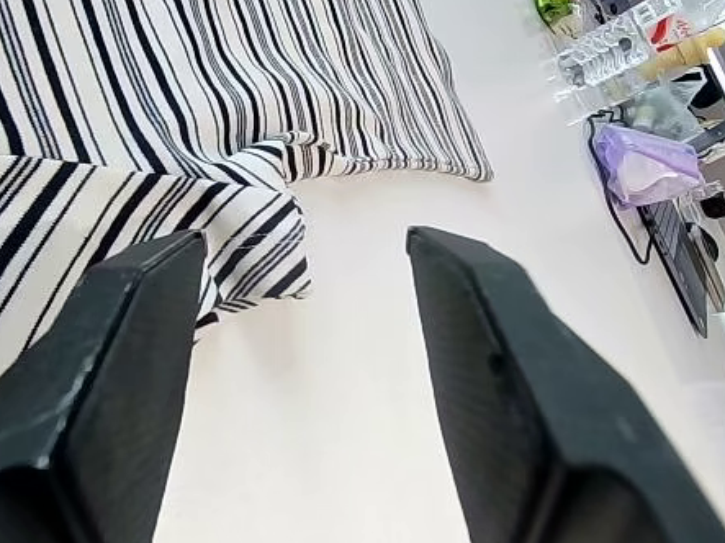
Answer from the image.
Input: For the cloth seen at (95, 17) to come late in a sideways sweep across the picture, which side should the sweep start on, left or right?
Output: right
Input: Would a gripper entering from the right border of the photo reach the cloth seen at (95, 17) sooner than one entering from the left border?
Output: no
